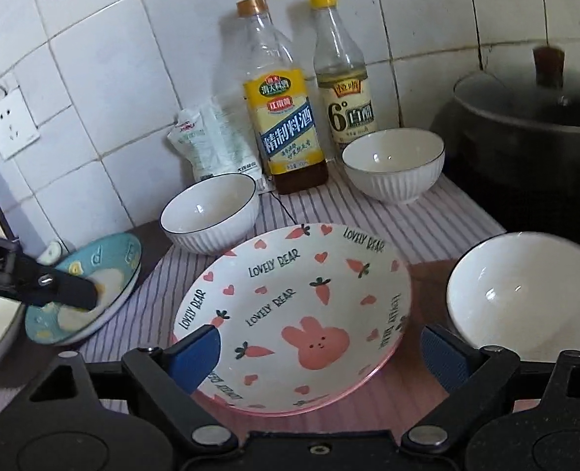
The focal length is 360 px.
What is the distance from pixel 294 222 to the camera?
41.7cm

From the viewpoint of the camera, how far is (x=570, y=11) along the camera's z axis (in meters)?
0.393

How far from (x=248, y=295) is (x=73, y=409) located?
274mm

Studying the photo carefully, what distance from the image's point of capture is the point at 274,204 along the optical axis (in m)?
0.462

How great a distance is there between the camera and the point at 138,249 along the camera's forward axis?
0.418 meters

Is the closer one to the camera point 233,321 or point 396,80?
point 233,321

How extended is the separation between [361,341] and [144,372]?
20.2 cm

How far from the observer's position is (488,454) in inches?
1.77

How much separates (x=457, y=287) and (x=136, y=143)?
0.450 m

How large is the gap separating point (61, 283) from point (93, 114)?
37.8cm

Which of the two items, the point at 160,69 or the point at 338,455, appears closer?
the point at 338,455

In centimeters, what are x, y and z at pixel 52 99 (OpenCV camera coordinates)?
(-34.0, -19.3, 41.2)

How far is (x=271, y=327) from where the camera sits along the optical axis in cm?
29.3

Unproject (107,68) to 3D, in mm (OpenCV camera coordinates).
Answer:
(-247, -223, 407)

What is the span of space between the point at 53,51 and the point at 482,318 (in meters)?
0.571

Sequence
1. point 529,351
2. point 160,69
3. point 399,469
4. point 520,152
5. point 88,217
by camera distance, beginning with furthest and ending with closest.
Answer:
point 88,217
point 160,69
point 520,152
point 529,351
point 399,469

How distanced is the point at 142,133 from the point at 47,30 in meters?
0.219

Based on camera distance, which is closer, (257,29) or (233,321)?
(233,321)

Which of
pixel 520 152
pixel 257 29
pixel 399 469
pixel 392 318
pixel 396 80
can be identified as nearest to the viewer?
pixel 399 469

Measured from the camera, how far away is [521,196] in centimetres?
31.3

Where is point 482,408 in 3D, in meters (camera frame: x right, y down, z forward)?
(0.038, 0.034, 0.059)

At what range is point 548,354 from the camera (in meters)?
0.183

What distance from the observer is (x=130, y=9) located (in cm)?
36.8
